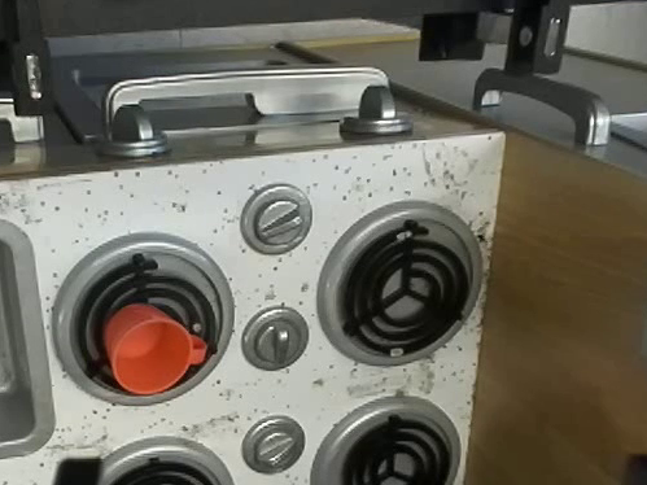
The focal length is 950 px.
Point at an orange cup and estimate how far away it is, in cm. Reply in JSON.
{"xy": [151, 346], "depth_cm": 63.8}
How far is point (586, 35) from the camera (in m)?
1.219
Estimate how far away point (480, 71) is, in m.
0.856
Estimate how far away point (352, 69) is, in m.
0.752
